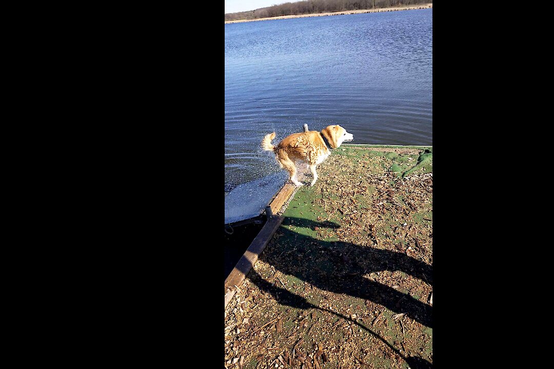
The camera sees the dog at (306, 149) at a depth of 193.2 in.
